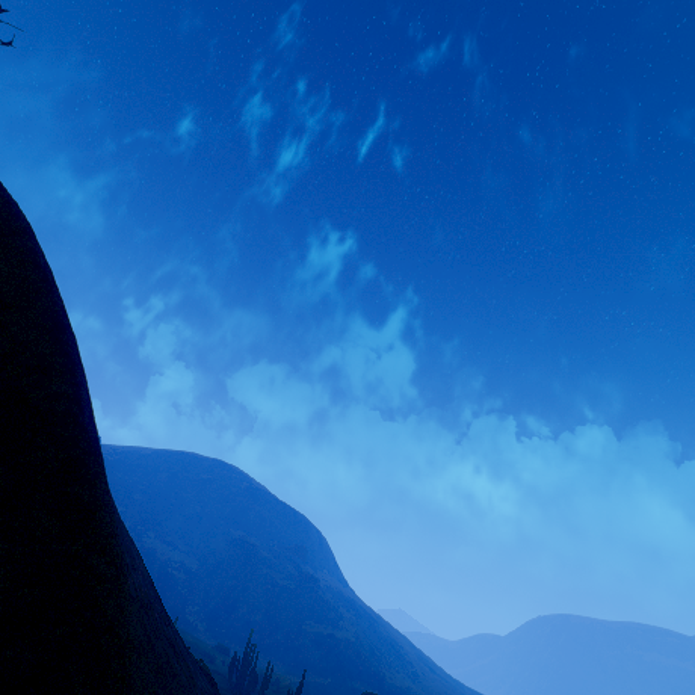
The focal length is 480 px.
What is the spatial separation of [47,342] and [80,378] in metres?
1.11

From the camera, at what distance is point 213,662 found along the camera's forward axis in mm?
67122

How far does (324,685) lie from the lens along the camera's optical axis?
79.1 meters

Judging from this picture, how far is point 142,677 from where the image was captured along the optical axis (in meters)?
10.5

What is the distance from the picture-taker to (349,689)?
80.3m

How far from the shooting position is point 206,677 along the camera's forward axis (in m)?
29.7

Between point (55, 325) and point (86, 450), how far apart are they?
3.33 m

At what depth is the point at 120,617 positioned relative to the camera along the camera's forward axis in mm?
8989

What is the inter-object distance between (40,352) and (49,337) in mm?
552

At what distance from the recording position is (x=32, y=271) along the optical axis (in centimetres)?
1108

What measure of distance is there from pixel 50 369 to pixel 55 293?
2.48 m

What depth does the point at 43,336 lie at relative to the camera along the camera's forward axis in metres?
10.6

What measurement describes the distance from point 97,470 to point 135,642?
3.37 meters

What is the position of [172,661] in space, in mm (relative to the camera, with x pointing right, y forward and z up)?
(-7062, 20292, -12394)

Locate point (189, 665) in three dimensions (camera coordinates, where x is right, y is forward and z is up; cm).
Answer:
(-774, 2465, -1521)

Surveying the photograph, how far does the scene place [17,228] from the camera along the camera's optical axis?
11183 millimetres

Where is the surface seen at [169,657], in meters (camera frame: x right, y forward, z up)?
(-7.08, 19.98, -12.10)
